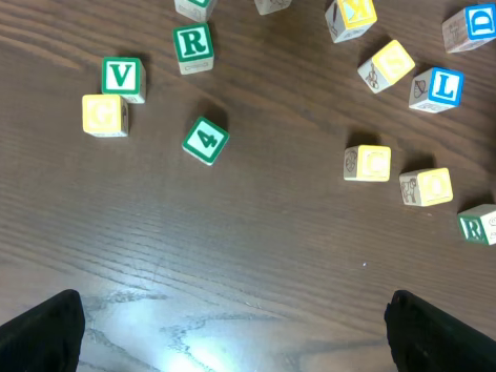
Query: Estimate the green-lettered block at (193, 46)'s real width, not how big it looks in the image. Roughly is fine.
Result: 29 mm
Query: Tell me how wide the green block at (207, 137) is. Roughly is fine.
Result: 29 mm
